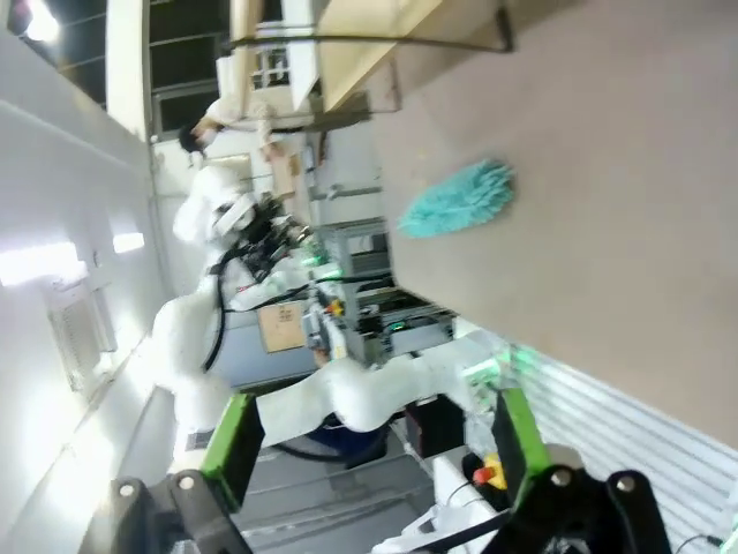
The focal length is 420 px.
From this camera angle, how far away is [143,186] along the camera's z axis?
509.2 cm

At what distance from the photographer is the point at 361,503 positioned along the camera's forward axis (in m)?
4.595

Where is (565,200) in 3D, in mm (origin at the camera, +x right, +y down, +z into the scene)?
(236, -102, 456)

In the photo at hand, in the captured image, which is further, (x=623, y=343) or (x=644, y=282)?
(x=623, y=343)

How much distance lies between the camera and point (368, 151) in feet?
12.086

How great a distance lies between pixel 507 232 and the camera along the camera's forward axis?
1.924ft

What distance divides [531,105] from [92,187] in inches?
162.73

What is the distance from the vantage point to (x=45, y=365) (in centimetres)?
202.3

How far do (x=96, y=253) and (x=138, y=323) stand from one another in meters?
1.112

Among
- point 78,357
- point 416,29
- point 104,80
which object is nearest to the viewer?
point 416,29

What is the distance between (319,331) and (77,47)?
545.9 cm

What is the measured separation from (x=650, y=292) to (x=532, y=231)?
0.204 meters

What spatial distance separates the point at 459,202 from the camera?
609mm

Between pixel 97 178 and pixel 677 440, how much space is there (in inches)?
181.34

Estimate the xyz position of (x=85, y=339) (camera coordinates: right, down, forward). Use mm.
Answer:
(-2232, 432, 2704)

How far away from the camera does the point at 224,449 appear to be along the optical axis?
0.103 m

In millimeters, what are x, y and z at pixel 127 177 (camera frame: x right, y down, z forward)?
(-3026, -1343, 4440)

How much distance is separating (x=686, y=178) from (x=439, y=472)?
3.537 feet

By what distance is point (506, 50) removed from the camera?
1.535 ft

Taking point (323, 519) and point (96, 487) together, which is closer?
point (96, 487)

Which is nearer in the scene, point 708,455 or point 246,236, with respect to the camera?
point 708,455

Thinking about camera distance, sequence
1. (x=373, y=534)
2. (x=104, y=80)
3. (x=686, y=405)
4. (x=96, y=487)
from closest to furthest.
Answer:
(x=686, y=405) < (x=96, y=487) < (x=373, y=534) < (x=104, y=80)

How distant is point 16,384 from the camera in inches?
65.27
